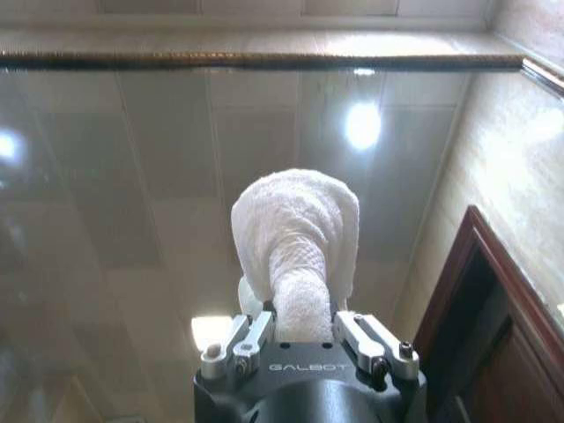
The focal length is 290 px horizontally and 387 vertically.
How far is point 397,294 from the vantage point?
154.1 centimetres

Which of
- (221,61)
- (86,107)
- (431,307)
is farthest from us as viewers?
(431,307)

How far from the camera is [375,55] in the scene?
26.38 inches

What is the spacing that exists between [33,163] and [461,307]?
1.654 m

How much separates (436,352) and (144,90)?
140.6cm

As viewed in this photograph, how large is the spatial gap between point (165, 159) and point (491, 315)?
1.265m

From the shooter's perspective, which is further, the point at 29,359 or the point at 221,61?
the point at 29,359

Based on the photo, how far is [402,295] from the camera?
154.1cm

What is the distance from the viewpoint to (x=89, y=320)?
1441mm

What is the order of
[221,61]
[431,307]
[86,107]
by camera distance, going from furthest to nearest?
[431,307]
[86,107]
[221,61]

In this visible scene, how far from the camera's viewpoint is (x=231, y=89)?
966 millimetres

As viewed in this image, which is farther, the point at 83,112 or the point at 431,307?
the point at 431,307

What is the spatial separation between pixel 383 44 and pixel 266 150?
483 millimetres

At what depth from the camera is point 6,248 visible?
1196mm

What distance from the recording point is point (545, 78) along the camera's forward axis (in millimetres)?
631

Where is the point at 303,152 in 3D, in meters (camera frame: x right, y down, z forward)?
(0.073, -0.179, 1.099)

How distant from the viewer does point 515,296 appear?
0.808m

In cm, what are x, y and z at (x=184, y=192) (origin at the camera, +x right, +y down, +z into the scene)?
(-39.7, -6.5, 113.6)

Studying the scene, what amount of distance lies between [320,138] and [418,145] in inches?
15.62

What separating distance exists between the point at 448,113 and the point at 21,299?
1.961 meters

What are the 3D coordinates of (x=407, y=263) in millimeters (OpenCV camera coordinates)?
(617, 187, 1435)

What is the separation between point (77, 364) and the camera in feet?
5.250

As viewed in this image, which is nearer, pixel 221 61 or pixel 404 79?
pixel 221 61
